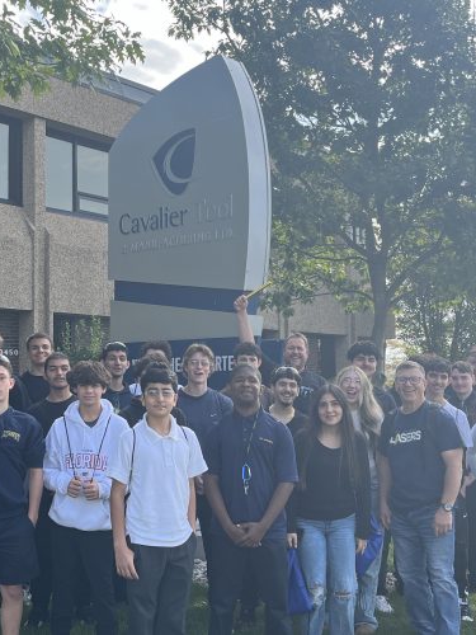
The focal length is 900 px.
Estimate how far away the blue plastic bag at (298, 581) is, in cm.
542.6
